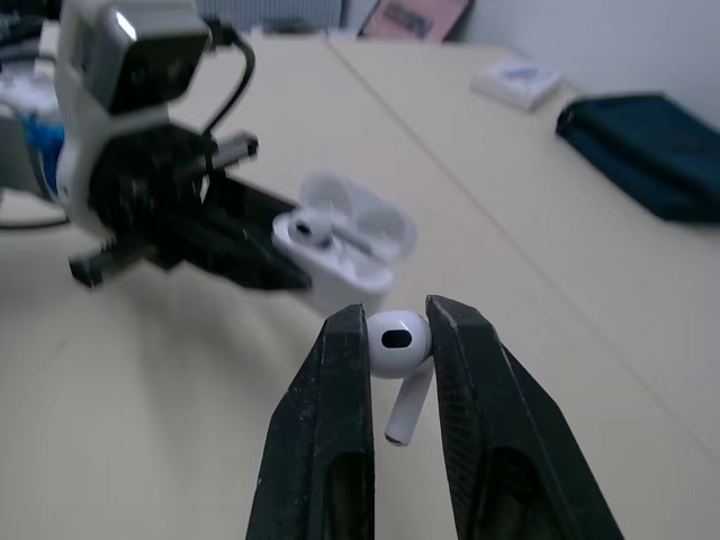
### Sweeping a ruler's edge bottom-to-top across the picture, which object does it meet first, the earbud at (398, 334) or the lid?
the earbud

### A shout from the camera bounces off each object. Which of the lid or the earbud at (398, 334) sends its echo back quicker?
the earbud

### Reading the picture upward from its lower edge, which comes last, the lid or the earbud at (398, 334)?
the lid

